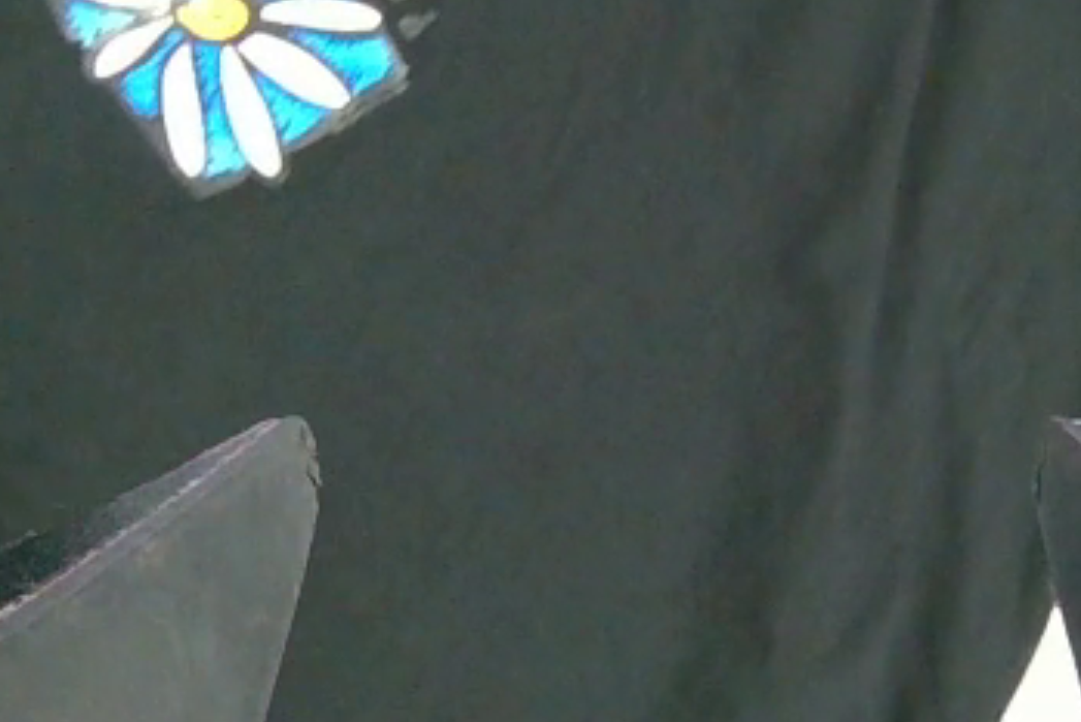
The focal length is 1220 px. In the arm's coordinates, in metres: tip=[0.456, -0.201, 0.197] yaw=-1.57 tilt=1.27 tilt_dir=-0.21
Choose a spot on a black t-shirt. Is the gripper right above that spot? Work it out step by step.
Black t-shirt: at (593, 26)
Where the gripper would land: (284, 571)
Offset right in the picture ≈ 0.075 m
Offset up in the picture ≈ 0.167 m
Picture right, in the arm's axes = (cos(yaw), sin(yaw)) = (cos(-1.57), sin(-1.57)) = (0.001, -1.000)
Picture up, in the arm's axes = (-sin(yaw), cos(yaw)) = (1.000, 0.001)
Move = offset right × picture right + offset up × picture up = 0.075 × (0.001, -1.000) + 0.167 × (1.000, 0.001) = (0.167, -0.075) m
Target = tip + move = (0.456, -0.201) + (0.167, -0.075) = (0.623, -0.276) m
Distance to move = √(0.167² + (-0.075)²) = 0.183 m
Lined up (within 0.02 m)? 0.183 ≥ 0.02, so no
